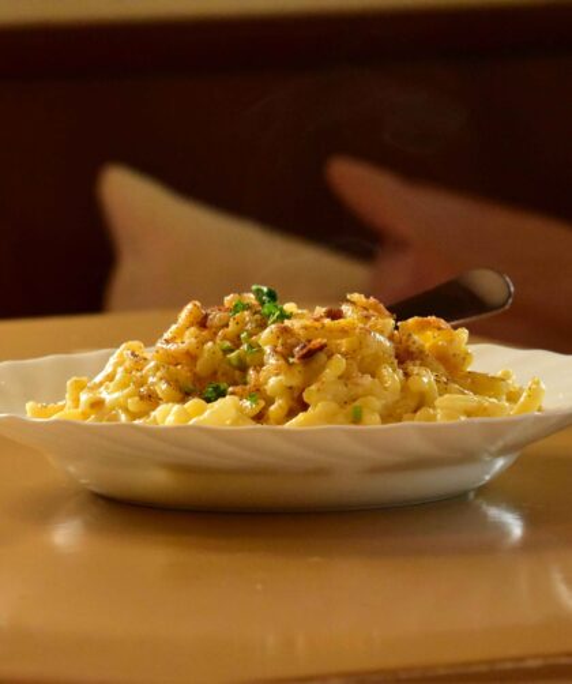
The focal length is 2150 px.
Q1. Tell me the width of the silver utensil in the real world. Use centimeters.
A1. 2.0 centimeters

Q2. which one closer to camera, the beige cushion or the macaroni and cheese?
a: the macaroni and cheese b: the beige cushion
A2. a: the macaroni and cheese

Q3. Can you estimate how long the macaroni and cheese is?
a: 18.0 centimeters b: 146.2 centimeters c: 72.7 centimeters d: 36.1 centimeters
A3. a: 18.0 centimeters

